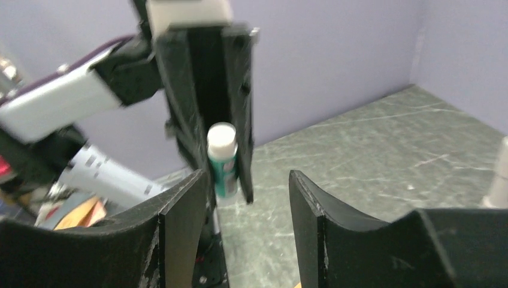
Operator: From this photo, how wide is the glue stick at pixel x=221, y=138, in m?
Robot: 0.017
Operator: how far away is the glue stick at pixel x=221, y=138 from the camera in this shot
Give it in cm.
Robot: 16.9
